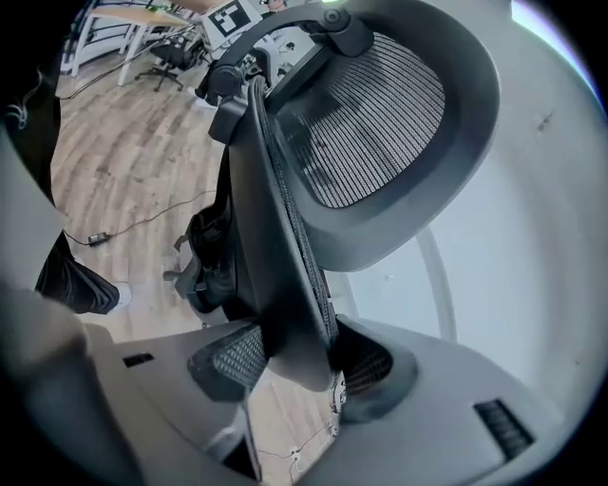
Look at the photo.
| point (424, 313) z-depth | 1.138 m |
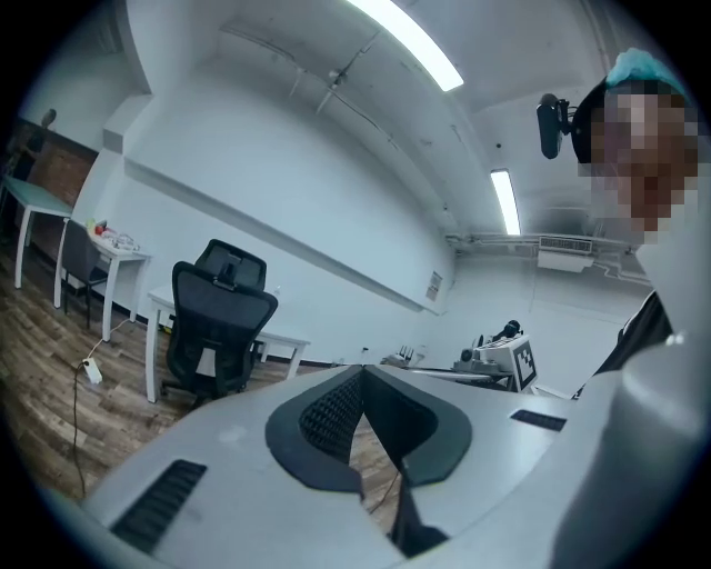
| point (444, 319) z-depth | 3.307 m |
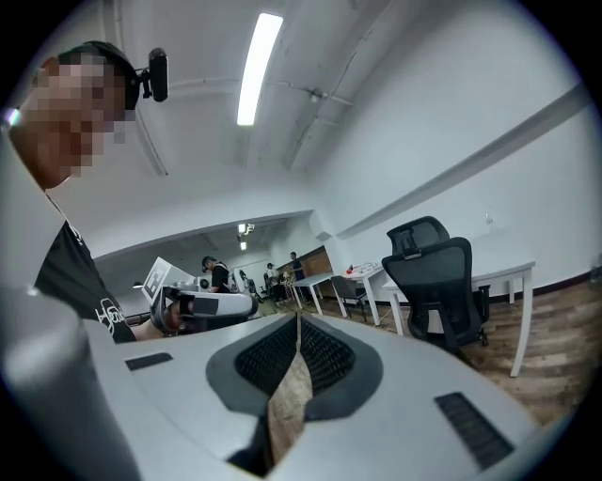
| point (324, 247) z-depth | 3.338 m |
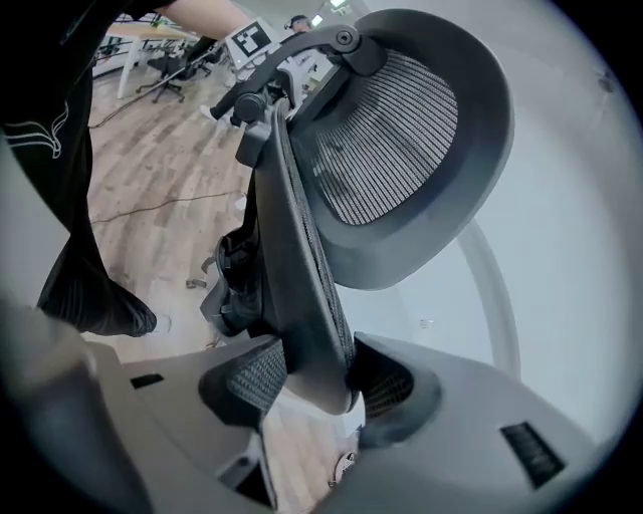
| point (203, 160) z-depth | 1.071 m |
